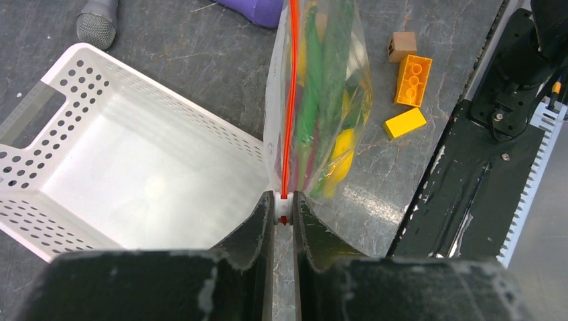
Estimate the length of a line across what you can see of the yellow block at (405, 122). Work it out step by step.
True span ≈ 5.3 cm
Edges: (386, 131), (422, 115)
Span in pixels = √((422 - 386)² + (131 - 115)²) = 39 px
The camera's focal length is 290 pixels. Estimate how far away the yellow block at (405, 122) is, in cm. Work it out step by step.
Distance from the camera = focal length × true span / span in pixels = 290 × 5.3 / 39 = 39.4 cm
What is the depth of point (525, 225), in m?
0.356
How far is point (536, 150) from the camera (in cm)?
37.7
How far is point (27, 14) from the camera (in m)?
0.444
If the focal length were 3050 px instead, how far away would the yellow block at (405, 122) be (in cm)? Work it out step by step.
Distance from the camera = focal length × true span / span in pixels = 3050 × 5.3 / 39 = 414.5 cm
